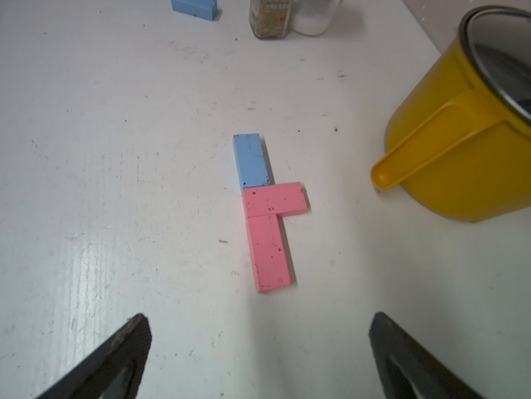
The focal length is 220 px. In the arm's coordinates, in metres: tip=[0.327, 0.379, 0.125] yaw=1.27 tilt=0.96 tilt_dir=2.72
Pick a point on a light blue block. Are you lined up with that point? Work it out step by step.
Light blue block: pixel (247, 143)
Where the gripper would land if lowered vertically: (240, 325)
Error right in the image ≈ -0.002 m
Error up in the image ≈ 0.159 m
Image right, in the arm's axes = (cos(yaw), sin(yaw)) = (cos(1.27), sin(1.27)) = (0.296, 0.955)
Image up, in the arm's axes = (-sin(yaw), cos(yaw)) = (-0.955, 0.296)
Move = error right · image right + error up · image up = -0.002 · (0.296, 0.955) + 0.159 · (-0.955, 0.296) = (-0.152, 0.045) m
New position = tip + move = (0.327, 0.379) + (-0.152, 0.045) = (0.175, 0.424) m
Distance to move = √((-0.152)² + 0.045²) = 0.159 m
Lined up (within 0.02 m)? 0.159 ≥ 0.02, so no
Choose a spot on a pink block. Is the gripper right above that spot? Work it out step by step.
Pink block: pixel (271, 277)
Where the gripper would land if lowered vertically: (240, 325)
Error right in the image ≈ 0.024 m
Error up in the image ≈ 0.034 m
Image right, in the arm's axes = (cos(yaw), sin(yaw)) = (cos(1.27), sin(1.27)) = (0.296, 0.955)
Image up, in the arm's axes = (-sin(yaw), cos(yaw)) = (-0.955, 0.296)
Move = error right · image right + error up · image up = 0.024 · (0.296, 0.955) + 0.034 · (-0.955, 0.296) = (-0.025, 0.033) m
New position = tip + move = (0.327, 0.379) + (-0.025, 0.033) = (0.302, 0.412) m
Distance to move = √((-0.025)² + 0.033²) = 0.041 m
Lined up (within 0.02 m)? 0.041 ≥ 0.02, so no
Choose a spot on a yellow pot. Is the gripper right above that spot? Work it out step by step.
Yellow pot: pixel (479, 157)
Where the gripper would land if lowered vertically: (240, 325)
Error right in the image ≈ 0.180 m
Error up in the image ≈ 0.113 m
Image right, in the arm's axes = (cos(yaw), sin(yaw)) = (cos(1.27), sin(1.27)) = (0.296, 0.955)
Image up, in the arm's axes = (-sin(yaw), cos(yaw)) = (-0.955, 0.296)
Move = error right · image right + error up · image up = 0.180 · (0.296, 0.955) + 0.113 · (-0.955, 0.296) = (-0.055, 0.205) m
New position = tip + move = (0.327, 0.379) + (-0.055, 0.205) = (0.272, 0.584) m
Distance to move = √((-0.055)² + 0.205²) = 0.212 m
Lined up (within 0.02 m)? 0.212 ≥ 0.02, so no
